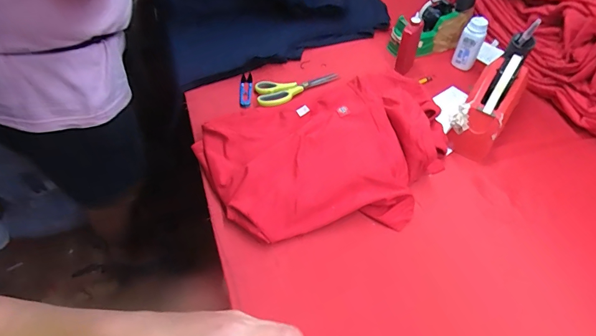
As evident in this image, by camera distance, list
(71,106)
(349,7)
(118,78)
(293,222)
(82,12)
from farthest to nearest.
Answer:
(349,7) → (118,78) → (71,106) → (82,12) → (293,222)

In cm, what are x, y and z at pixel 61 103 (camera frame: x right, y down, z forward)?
(-40.9, -11.1, 64.2)

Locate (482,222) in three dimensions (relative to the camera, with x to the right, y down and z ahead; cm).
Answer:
(28.4, 8.4, 56.1)

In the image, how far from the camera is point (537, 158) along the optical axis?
2.086 ft

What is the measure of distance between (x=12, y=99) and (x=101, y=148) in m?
0.161

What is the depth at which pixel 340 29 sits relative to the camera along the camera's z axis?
0.868 meters

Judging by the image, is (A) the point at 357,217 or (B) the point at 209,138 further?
(B) the point at 209,138

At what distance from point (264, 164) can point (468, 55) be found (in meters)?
0.506

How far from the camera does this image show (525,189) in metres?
0.598

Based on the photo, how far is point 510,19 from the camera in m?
0.823

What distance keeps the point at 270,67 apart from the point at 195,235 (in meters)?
0.979

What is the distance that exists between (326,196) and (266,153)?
12.9 cm

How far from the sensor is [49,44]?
23.89 inches

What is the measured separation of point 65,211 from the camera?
1300 millimetres

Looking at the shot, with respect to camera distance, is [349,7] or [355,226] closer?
[355,226]

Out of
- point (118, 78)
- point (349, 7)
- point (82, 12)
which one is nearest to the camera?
point (82, 12)

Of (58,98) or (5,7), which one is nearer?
(5,7)

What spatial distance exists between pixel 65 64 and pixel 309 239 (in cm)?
50.3

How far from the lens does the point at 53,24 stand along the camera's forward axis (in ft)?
1.896

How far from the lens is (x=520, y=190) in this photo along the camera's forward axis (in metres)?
0.597

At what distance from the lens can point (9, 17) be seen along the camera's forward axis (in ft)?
1.812

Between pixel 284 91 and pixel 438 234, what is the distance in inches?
14.95

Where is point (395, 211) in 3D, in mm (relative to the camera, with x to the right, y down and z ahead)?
(146, 64, 545)
